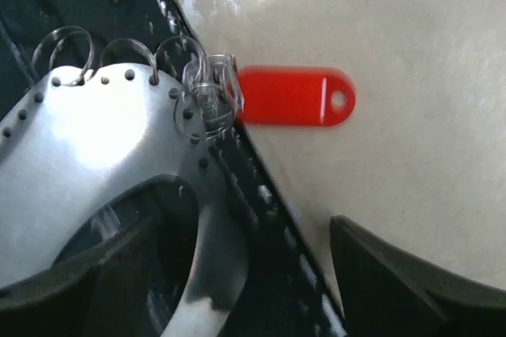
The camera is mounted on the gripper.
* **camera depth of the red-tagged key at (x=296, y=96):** 6 inches.
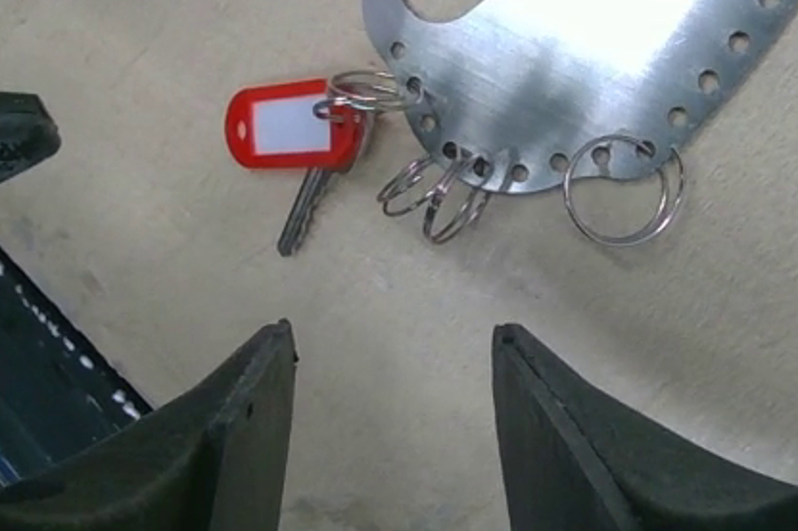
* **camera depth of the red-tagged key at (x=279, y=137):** 9 inches.
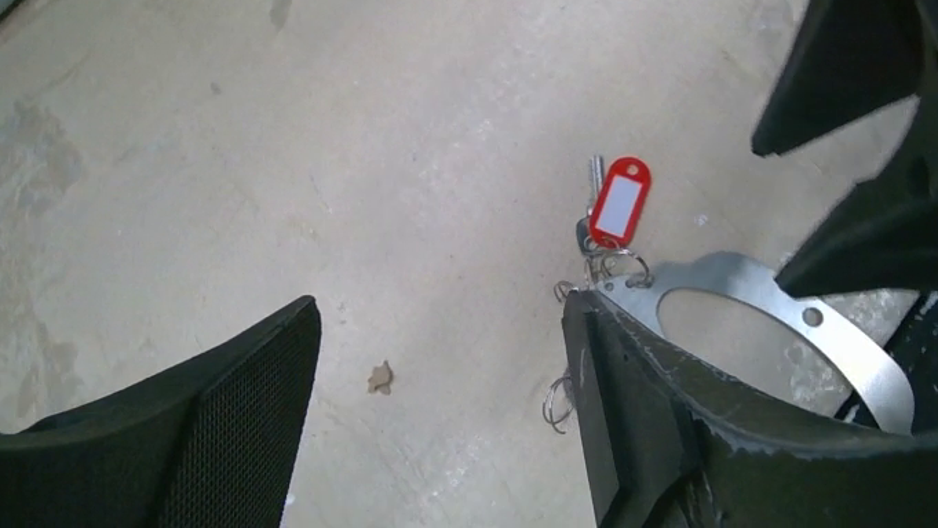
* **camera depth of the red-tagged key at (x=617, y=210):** 12 inches.
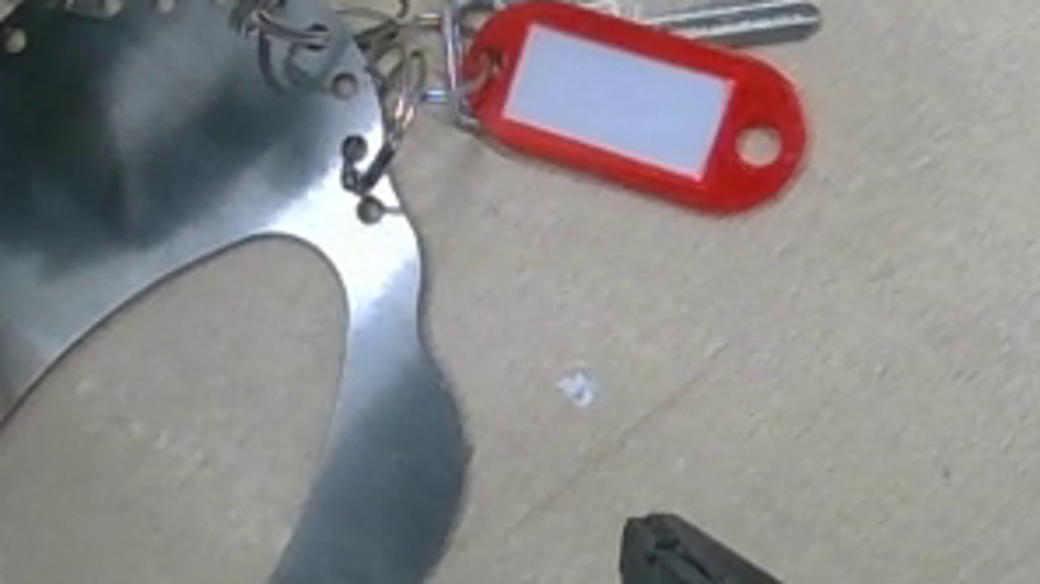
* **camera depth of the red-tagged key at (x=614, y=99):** 8 inches.
